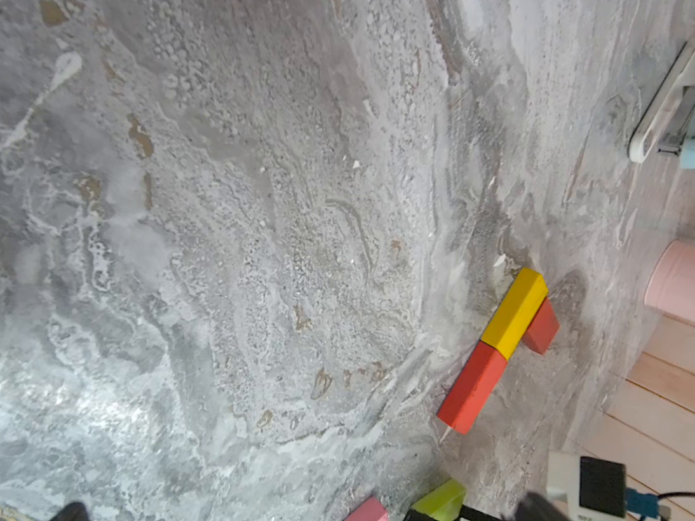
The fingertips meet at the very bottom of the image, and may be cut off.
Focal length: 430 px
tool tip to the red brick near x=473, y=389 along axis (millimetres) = 169
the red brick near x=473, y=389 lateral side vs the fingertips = right
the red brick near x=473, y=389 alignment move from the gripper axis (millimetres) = 119 to the right; 114 down
